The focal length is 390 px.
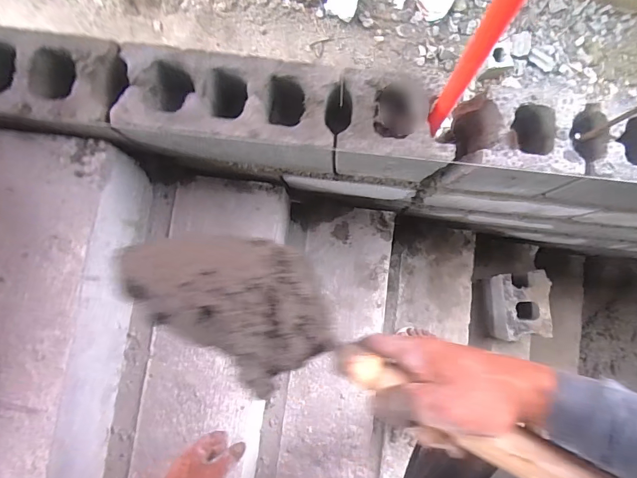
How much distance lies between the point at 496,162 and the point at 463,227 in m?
0.69

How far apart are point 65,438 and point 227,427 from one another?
0.30 m

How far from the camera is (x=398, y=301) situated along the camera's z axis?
1327mm

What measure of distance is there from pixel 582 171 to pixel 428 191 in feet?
1.13

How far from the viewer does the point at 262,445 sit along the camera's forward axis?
1.11 meters

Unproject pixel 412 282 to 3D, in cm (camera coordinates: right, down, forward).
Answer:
(33.0, 14.9, 133.9)

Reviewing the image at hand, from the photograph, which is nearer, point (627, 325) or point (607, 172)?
point (607, 172)

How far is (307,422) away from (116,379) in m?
0.50

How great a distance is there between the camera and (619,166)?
0.68m

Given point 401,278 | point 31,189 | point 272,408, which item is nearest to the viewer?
point 31,189

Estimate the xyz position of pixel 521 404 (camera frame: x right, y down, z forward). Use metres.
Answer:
(0.157, 0.127, 0.292)

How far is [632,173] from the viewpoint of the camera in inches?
26.79

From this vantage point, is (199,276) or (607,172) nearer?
(199,276)

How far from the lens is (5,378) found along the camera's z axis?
2.391ft

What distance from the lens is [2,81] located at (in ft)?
2.47

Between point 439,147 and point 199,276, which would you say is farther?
point 439,147

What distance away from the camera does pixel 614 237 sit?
1.33 m

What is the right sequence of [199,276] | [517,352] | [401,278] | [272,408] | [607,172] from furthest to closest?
[517,352] → [401,278] → [272,408] → [607,172] → [199,276]

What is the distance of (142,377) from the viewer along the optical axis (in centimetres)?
94.1

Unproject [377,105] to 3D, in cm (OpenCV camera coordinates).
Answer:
(11.4, -25.3, 73.1)

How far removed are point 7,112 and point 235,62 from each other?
411mm

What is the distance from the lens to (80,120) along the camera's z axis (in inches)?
28.97

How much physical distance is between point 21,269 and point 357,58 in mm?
2429
